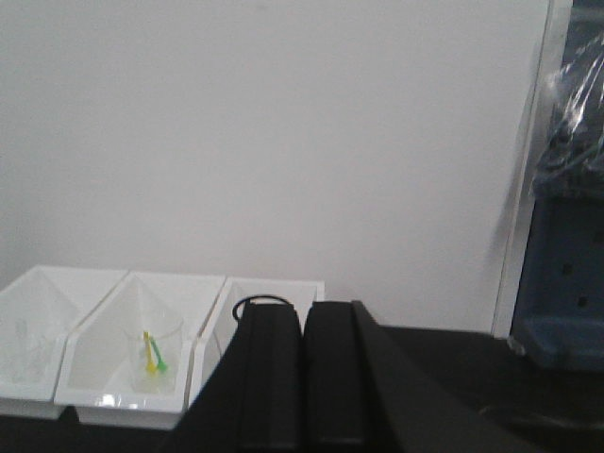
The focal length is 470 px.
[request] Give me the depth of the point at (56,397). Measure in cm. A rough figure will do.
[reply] Roughly 55 cm.
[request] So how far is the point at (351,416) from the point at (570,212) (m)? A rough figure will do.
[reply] About 0.73 m apart.
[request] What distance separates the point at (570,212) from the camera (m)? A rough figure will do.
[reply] Maybe 0.70 m.
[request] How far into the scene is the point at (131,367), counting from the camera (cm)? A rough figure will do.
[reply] Approximately 66 cm.
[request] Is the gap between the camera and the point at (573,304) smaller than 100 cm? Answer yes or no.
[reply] Yes.
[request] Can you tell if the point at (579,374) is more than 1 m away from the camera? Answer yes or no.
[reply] No.
